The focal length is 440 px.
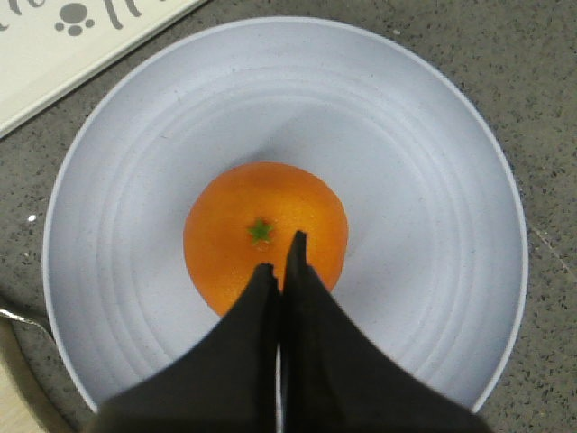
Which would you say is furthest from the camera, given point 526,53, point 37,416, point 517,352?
point 526,53

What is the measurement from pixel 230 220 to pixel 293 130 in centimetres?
8.3

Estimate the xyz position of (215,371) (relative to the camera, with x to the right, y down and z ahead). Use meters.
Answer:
(-0.011, 0.027, 0.069)

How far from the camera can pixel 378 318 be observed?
0.229 metres

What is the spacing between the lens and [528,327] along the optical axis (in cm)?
23.7

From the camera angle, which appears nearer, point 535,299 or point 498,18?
point 535,299

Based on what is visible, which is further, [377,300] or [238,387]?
[377,300]

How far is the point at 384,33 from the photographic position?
0.257m

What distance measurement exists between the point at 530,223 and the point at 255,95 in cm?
16.6

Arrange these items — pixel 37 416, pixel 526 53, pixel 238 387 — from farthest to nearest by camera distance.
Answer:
pixel 526 53 → pixel 37 416 → pixel 238 387

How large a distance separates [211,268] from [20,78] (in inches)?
6.24

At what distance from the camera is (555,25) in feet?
0.853

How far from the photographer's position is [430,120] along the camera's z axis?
0.233 meters

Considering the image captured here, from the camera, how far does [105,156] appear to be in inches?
8.66

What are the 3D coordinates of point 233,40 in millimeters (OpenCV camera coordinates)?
(-28, -79, 223)

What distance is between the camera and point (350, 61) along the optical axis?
0.232 meters

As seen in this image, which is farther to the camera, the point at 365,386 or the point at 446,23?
the point at 446,23

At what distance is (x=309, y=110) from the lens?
24.3 centimetres

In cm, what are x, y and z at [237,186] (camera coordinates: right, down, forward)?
(-2.2, -0.4, 18.6)

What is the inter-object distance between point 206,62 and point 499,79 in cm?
16.5

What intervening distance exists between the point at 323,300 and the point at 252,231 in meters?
0.081

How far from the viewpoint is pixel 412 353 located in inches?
8.81

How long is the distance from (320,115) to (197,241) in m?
0.104
